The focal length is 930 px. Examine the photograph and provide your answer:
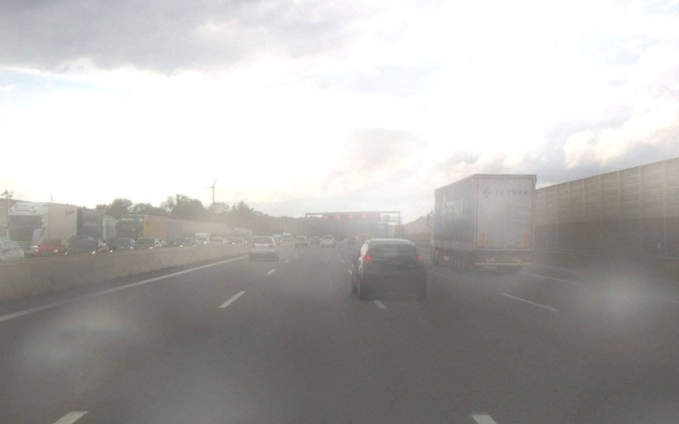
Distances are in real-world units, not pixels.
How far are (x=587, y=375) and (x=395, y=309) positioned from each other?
9.31m

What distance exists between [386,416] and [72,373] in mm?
4065

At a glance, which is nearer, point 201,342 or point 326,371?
point 326,371

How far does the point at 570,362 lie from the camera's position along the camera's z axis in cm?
1134

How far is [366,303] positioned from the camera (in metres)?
21.2

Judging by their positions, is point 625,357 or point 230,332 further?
point 230,332

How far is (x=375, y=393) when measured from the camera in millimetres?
9134

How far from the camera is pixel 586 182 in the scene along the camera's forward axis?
67.7 metres

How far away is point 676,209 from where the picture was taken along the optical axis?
50.6 m

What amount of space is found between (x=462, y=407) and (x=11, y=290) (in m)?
15.3

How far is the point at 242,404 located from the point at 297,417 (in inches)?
32.5

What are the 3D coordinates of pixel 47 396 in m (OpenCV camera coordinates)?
(-2.77, 1.67, 8.74)

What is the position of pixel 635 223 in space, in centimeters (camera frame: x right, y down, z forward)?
(1808, 66, 5681)

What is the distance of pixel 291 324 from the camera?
16.2 meters

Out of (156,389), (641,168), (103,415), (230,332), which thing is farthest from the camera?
(641,168)

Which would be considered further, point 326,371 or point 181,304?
point 181,304

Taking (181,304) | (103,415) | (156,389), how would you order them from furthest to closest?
(181,304), (156,389), (103,415)

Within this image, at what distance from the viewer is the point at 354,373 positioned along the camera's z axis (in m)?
10.4

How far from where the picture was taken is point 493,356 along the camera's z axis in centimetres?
1169

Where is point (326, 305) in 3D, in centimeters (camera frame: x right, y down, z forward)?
(-30, 202, 2081)

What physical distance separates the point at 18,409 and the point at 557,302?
1607cm

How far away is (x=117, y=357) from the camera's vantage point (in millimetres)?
11546

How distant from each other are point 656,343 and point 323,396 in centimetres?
676
